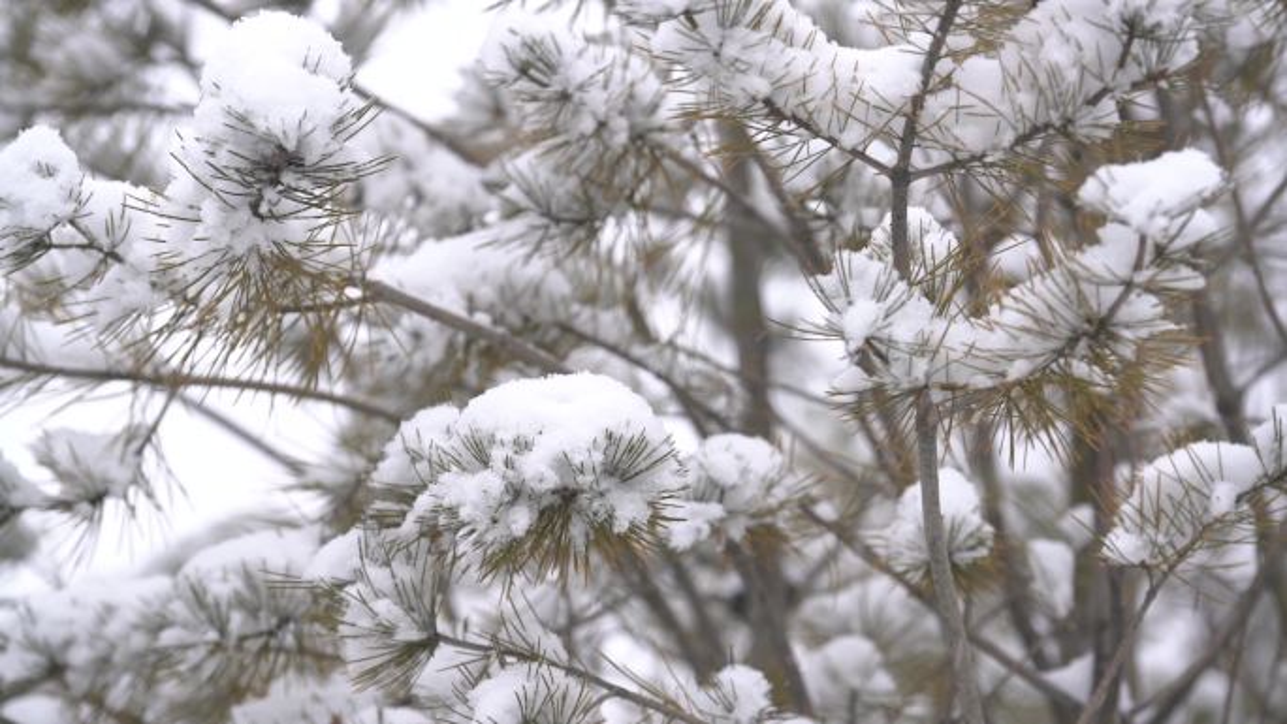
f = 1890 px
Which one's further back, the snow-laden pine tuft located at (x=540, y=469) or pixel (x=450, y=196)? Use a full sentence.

Between the snow-laden pine tuft located at (x=540, y=469) and pixel (x=450, y=196), the object deeper in the scene is pixel (x=450, y=196).

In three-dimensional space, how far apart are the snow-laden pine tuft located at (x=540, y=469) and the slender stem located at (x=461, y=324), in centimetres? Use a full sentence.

The estimated distance from the slender stem located at (x=461, y=324) to the snow-laden pine tuft located at (x=540, y=469) is 31 centimeters.

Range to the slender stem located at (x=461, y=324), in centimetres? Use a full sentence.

The slender stem located at (x=461, y=324) lies at roughly 133 centimeters from the camera.

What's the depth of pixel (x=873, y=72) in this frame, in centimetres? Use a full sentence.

From where the picture was taken, pixel (x=873, y=72) is about 114 centimeters away.

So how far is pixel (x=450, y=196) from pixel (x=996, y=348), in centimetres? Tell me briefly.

Straight-line distance, pixel (x=450, y=196) to pixel (x=996, y=348): 75 centimeters.

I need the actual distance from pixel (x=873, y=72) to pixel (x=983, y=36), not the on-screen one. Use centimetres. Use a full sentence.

The Euclidean distance from pixel (x=873, y=72) to pixel (x=983, y=36) measures 7 centimeters.

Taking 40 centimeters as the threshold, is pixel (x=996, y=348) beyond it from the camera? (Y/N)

Y

